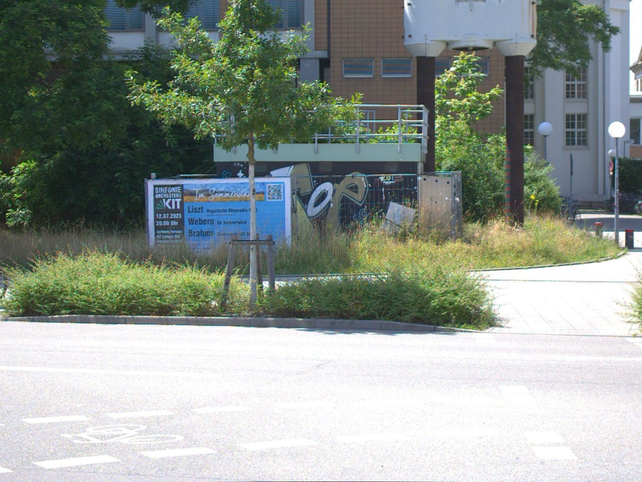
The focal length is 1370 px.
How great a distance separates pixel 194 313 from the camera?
2082 cm

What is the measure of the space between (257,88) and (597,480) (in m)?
13.1

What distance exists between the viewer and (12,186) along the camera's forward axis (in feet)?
141

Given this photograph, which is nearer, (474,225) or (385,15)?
(474,225)

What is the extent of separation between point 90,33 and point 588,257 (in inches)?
495

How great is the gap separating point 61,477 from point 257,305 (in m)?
12.8

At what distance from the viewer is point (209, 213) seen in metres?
30.8

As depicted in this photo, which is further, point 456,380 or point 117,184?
point 117,184

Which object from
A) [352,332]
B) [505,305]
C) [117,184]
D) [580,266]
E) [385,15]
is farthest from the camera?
[385,15]

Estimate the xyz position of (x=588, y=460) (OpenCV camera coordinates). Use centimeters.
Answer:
(175, 143, 900)

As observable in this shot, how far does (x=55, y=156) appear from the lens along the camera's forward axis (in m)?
39.1

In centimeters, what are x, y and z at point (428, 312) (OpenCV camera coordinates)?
(154, 102, 1969)

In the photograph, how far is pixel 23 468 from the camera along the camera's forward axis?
346 inches

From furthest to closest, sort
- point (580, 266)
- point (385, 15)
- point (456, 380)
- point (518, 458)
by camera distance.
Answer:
point (385, 15)
point (580, 266)
point (456, 380)
point (518, 458)

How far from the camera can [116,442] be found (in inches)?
381

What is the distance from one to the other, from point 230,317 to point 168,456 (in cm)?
1122

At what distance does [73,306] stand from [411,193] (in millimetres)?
11449

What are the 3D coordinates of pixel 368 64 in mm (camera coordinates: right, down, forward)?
(2049, -7452, 58485)

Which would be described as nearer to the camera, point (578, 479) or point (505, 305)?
point (578, 479)

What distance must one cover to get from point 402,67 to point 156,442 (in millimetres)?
49503

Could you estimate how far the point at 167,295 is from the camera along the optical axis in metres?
21.1

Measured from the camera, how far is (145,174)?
38.8 meters

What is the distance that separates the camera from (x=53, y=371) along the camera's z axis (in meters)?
14.3
